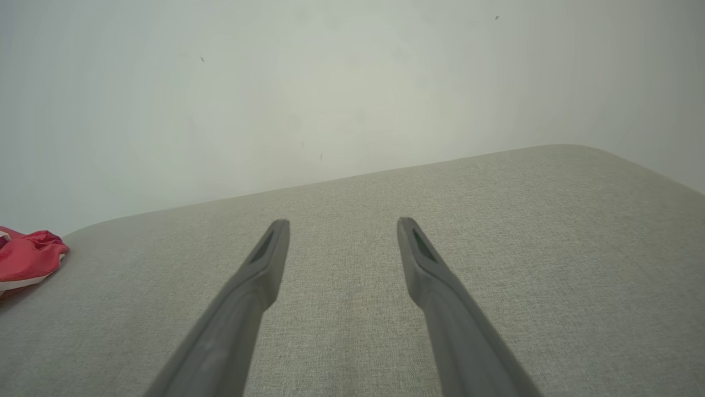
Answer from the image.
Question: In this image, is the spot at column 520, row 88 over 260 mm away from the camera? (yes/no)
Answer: yes

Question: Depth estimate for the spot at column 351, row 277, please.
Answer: 250 mm.

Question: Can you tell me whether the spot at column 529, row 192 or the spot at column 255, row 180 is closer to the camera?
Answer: The spot at column 529, row 192 is nearer.

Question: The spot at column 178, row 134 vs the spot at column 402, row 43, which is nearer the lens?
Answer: The spot at column 402, row 43 is closer to the camera.

